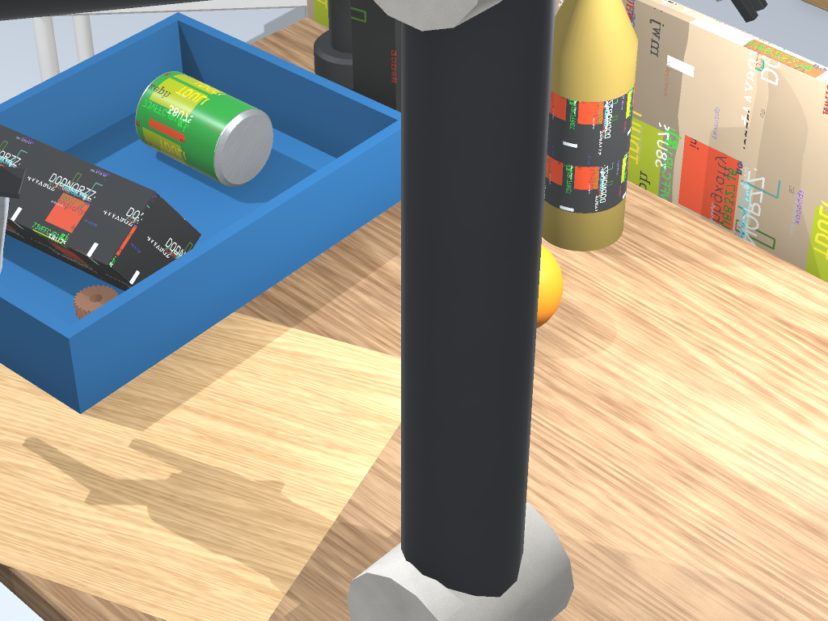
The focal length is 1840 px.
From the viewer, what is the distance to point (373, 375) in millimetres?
1457

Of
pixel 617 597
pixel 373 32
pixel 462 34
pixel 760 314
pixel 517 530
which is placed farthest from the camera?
pixel 373 32

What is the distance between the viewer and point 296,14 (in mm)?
3432

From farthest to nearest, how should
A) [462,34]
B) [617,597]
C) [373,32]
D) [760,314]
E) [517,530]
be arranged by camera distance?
[373,32] → [760,314] → [617,597] → [517,530] → [462,34]

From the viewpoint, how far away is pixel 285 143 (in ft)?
5.637

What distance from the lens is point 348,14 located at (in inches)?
69.27

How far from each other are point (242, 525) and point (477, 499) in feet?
1.314

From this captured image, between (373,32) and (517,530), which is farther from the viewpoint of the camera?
(373,32)

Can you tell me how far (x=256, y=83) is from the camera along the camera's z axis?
67.85 inches

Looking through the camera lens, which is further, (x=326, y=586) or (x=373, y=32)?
(x=373, y=32)

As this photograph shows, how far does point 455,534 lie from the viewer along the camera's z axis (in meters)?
0.979

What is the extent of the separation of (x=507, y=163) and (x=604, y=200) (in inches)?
28.89

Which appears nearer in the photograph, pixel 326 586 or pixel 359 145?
pixel 326 586

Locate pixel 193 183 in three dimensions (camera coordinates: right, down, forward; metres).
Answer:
(-0.199, -0.114, 1.666)

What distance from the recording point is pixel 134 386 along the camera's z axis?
144.9 centimetres

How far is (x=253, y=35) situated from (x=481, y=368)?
2543mm

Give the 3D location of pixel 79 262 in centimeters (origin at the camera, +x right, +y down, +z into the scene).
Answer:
(-27.4, -3.9, 151.0)

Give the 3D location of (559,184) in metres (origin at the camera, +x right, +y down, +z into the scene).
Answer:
(0.122, -0.106, 1.554)

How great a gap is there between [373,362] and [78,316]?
9.81 inches

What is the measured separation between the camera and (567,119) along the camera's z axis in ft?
4.956

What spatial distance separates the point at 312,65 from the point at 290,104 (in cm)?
14.4

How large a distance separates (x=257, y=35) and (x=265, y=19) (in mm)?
64

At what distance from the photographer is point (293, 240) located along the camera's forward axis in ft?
5.074
